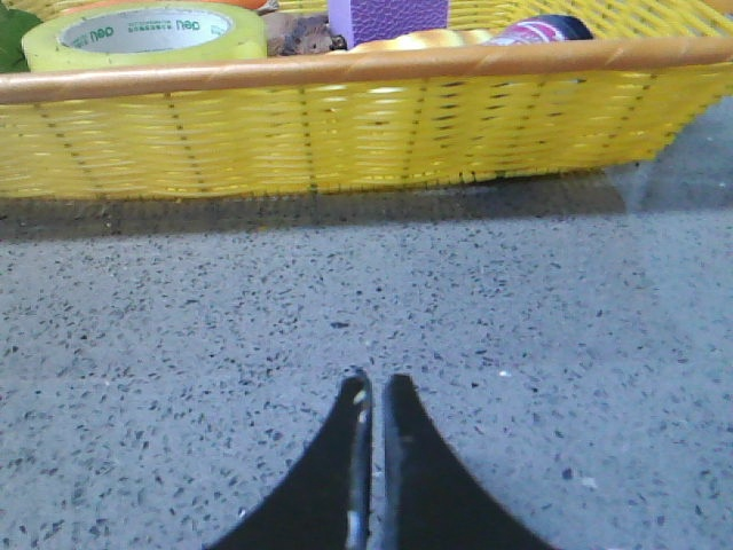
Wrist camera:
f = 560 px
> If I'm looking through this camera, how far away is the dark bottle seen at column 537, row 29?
261mm.
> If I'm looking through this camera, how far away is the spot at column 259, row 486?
147mm.
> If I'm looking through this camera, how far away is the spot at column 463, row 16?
428mm.
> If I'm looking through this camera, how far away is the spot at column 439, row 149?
226mm.
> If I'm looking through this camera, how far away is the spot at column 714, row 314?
196mm.
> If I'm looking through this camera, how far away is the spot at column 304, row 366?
178mm.
